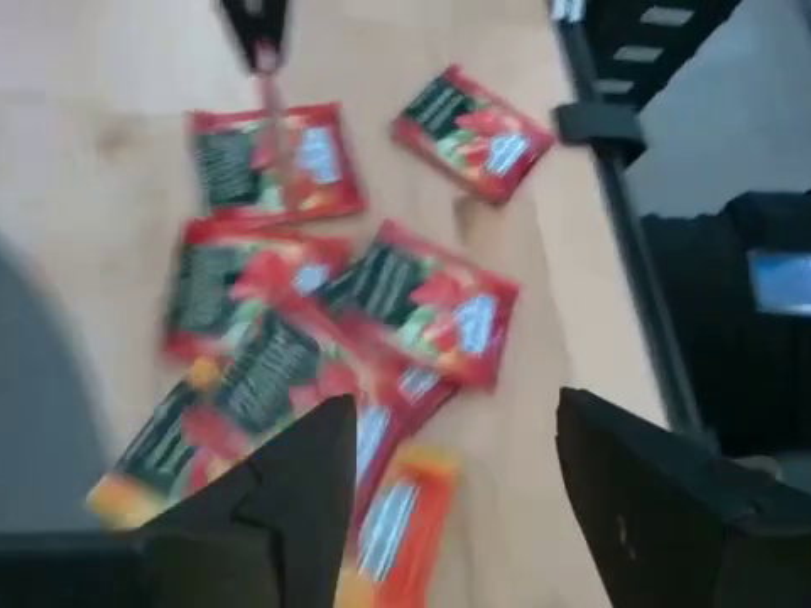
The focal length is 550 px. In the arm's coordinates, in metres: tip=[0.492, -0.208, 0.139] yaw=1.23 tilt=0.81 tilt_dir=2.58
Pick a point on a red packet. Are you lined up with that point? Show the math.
Red packet: at (458, 125)
Going straight down, the gripper lands at: (357, 486)
Gap right in the picture ≈ 0.047 m
Gap up in the picture ≈ 0.188 m
Picture right, in the arm's axes = (cos(yaw), sin(yaw)) = (cos(1.23), sin(1.23)) = (0.334, 0.942)
Picture up, in the arm's axes = (-sin(yaw), cos(yaw)) = (-0.942, 0.334)
Move = gap right * picture right + gap up * picture up = 0.047 * (0.334, 0.942) + 0.188 * (-0.942, 0.334) = (-0.161, 0.107) m
New position = tip + move = (0.492, -0.208) + (-0.161, 0.107) = (0.331, -0.101) m
Length of the move = sqrt((-0.161)^2 + 0.107^2) = 0.193 m
Lined up (within 0.02 m)? 0.193 >= 0.02, so no
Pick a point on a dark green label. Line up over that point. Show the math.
Dark green label: at (274, 365)
Going straight down, the gripper lands at: (357, 486)
Gap right in the picture ≈ -0.037 m
Gap up in the picture ≈ 0.045 m
Picture right, in the arm's axes = (cos(yaw), sin(yaw)) = (cos(1.23), sin(1.23)) = (0.334, 0.942)
Picture up, in the arm's axes = (-sin(yaw), cos(yaw)) = (-0.942, 0.334)
Move = gap right * picture right + gap up * picture up = -0.037 * (0.334, 0.942) + 0.045 * (-0.942, 0.334) = (-0.055, -0.020) m
New position = tip + move = (0.492, -0.208) + (-0.055, -0.020) = (0.437, -0.228) m
Length of the move = sqrt((-0.055)^2 + (-0.020)^2) = 0.059 m
Lined up before moving (within 0.02 m)? 0.059 >= 0.02, so no
